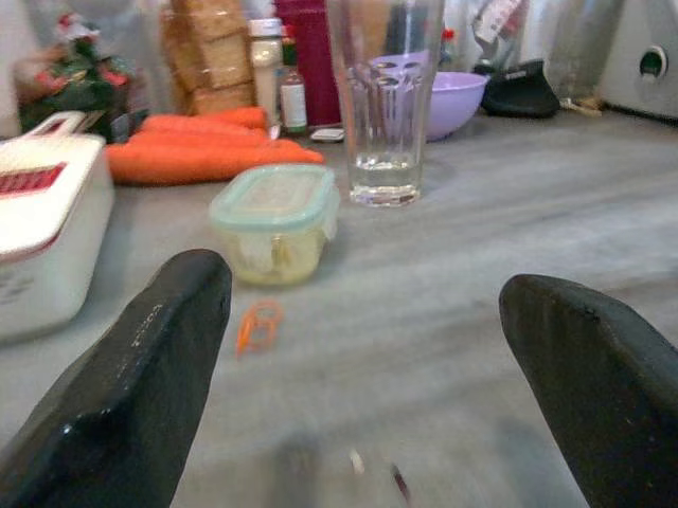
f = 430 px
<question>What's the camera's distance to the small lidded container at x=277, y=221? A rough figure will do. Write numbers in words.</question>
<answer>Twenty-two centimetres</answer>
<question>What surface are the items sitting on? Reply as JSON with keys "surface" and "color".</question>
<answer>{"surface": "countertop", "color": "grey"}</answer>
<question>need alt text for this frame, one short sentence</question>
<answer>A gripper's two dark fingers reach over a grey counter with carrots, a lidded tub, a tall glass and other kitchen items.</answer>
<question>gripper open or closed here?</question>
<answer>Open, fingers well apart</answer>
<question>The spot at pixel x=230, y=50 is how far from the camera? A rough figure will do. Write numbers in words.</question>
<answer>Fifty-one centimetres</answer>
